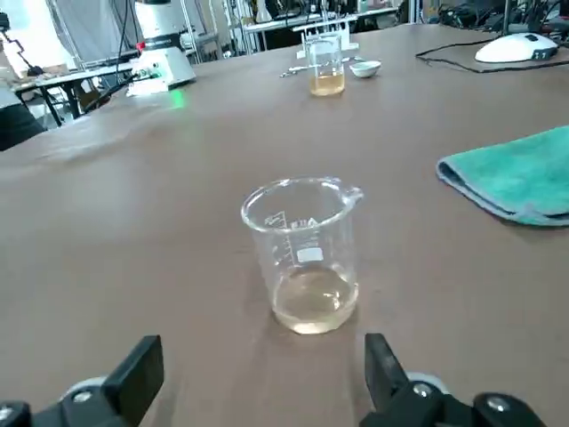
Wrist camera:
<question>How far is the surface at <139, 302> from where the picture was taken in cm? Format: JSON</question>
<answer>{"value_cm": 24.2}</answer>
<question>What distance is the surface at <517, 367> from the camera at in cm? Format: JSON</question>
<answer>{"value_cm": 15.9}</answer>
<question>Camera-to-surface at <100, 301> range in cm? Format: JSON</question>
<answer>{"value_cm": 25.0}</answer>
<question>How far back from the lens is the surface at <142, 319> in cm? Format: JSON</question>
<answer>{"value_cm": 22.6}</answer>
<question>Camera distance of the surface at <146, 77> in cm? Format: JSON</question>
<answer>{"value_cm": 106.9}</answer>
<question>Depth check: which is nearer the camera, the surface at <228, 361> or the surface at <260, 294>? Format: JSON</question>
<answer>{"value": "surface at <228, 361>"}</answer>
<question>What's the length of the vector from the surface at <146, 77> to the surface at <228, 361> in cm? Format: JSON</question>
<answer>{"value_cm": 109.5}</answer>
